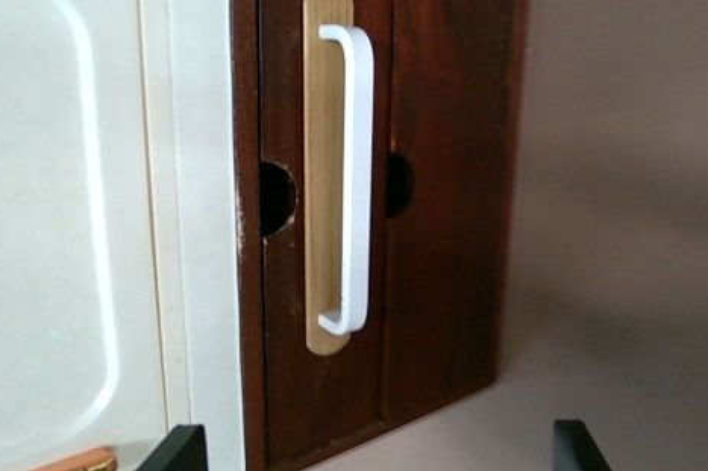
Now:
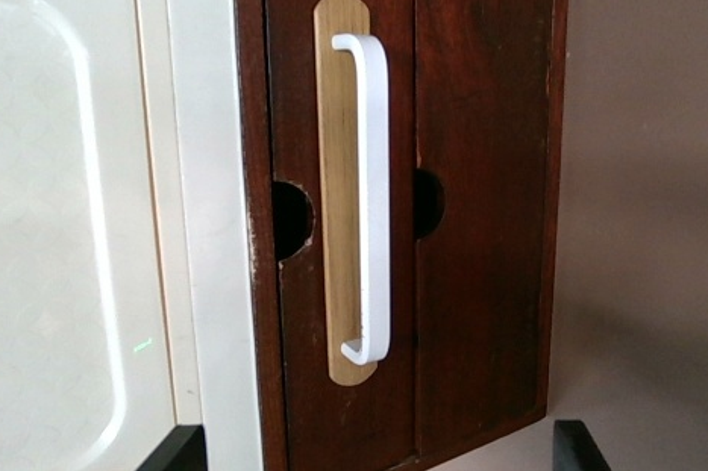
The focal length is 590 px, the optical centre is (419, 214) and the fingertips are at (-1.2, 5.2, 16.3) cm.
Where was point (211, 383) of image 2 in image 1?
[198, 352]
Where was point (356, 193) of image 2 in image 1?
[340, 174]
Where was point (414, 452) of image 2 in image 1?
[380, 416]
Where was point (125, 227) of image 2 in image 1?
[121, 203]
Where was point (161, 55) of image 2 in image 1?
[160, 39]
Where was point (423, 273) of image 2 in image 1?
[394, 250]
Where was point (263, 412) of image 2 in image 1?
[245, 380]
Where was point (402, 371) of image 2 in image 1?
[372, 342]
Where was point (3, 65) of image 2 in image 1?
[8, 43]
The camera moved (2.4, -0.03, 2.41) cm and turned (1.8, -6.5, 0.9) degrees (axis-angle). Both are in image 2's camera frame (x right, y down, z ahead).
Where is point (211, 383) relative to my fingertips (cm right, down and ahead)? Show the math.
Match in image 1: (198, 352)
Lens distortion: small
Without the rotation = (198, 352) rotated by (-1.8, 6.5, -0.9) degrees = (272, 369)
Parallax in x = 272 − 211 = 61 px
Pixels from centre = 272 − 419 = -147 px
Depth = (focal length × move right − pixels from centre × move ahead) ÷ parallax = (590 × 2.4 − (-147) × 2.41) ÷ 61 = (1416 − (-354.27)) ÷ 61 = 1770.27 ÷ 61 = 29.0 cm
Right of the camera = (x − centre x) × depth ÷ focal length = (211 − 419) × 29.0 ÷ 590 = -10.2 cm
Down from the camera = (y − centre y) × depth ÷ focal length = (383 − 214) × 29.0 ÷ 590 = 8.3 cm
From the fingertips = (right, down, depth) − fingertips = (-10.2, 8.3, 29.0) − (-1.2, 5.2, 16.3) = (-9.0, 3.1, 12.7) cm
Would the fingertips close on that exact spot? no
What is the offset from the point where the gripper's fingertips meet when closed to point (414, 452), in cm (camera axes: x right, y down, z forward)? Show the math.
Match in image 1: (380, 416)
Lens distortion: small
Without the rotation = (380, 416) rotated by (-1.8, 6.5, -0.9) degrees = (450, 437)
Parallax in x = 450 − 414 = 36 px
Pixels from centre = 450 − 419 = 31 px
Depth = (focal length × move right − pixels from centre × move ahead) ÷ parallax = (590 × 2.4 − 31 × 2.41) ÷ 36 = (1416 − 74.71) ÷ 36 = 1341.29 ÷ 36 = 37.3 cm
Right of the camera = (x − centre x) × depth ÷ focal length = (414 − 419) × 37.3 ÷ 590 = -0.3 cm
Down from the camera = (y − centre y) × depth ÷ focal length = (452 − 214) × 37.3 ÷ 590 = 15.0 cm
From the fingertips = (right, down, depth) − fingertips = (-0.3, 15.0, 37.3) − (-1.2, 5.2, 16.3) = (0.9, 9.8, 21.0) cm
Would the fingertips close on that exact spot? no
